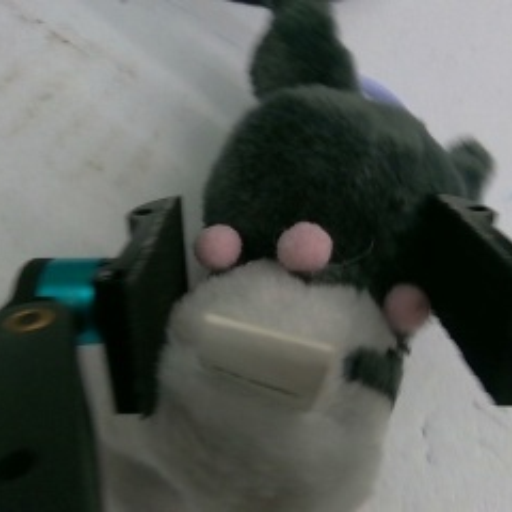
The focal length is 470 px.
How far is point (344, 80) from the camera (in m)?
0.10
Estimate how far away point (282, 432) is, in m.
0.08
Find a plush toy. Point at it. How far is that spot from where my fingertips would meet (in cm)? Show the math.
Where the fingertips would meet: pixel (304, 282), depth ~ 11.2 cm
Plush toy: pixel (257, 440), depth ~ 7.8 cm
Forward = object depth - fingertip depth = 7.8 - 11.2 = -3.4 cm
Right of the fingertips ~ -1.1 cm
Down from the fingertips ~ 2.4 cm
Distance = sqrt(forward**2 + right**2 + down**2) = sqrt((-3.4)**2 + (-1.1)**2 + 2.4**2) = 4.3 cm
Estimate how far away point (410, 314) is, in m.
0.09
